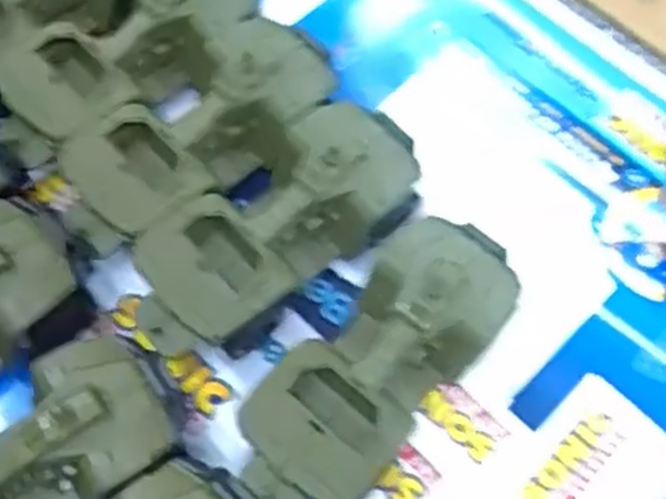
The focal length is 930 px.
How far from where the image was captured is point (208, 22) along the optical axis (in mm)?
572

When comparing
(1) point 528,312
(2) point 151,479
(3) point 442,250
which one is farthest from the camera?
(1) point 528,312

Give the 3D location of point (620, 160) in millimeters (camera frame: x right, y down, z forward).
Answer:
(194, -60, 637)

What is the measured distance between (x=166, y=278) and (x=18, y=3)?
0.735 feet

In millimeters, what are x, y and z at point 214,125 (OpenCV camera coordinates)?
(-74, -77, 569)

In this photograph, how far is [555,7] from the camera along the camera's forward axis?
2.250 ft

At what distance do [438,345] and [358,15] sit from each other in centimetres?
27.1

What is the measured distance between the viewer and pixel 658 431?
563mm

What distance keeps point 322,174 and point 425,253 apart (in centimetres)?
7.4

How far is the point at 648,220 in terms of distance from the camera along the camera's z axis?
0.617 metres

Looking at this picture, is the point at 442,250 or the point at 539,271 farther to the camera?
the point at 539,271

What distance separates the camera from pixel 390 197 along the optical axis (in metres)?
0.542

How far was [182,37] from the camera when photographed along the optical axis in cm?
59.4

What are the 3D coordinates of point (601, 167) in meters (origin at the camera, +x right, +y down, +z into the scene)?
(0.180, -0.055, 0.632)

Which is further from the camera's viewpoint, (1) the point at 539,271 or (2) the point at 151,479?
(1) the point at 539,271

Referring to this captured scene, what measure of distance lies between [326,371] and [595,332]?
7.50 inches

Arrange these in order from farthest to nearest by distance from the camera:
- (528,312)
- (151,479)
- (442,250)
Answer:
(528,312), (442,250), (151,479)

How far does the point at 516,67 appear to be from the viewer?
65.9cm

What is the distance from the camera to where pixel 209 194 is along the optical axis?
1.777 ft

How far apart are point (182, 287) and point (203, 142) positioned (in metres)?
0.113

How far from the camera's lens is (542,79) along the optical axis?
0.657 meters

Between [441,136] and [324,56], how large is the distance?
0.097 meters
